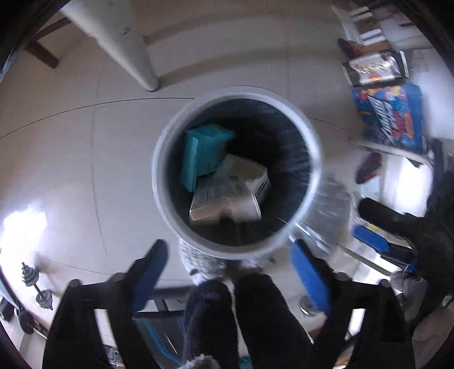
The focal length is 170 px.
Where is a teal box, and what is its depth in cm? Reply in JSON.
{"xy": [202, 155], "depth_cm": 24.8}
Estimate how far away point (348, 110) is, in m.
0.523
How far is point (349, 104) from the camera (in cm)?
51.8
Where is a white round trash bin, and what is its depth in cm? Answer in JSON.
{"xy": [237, 250], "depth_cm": 25.7}
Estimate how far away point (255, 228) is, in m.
0.300
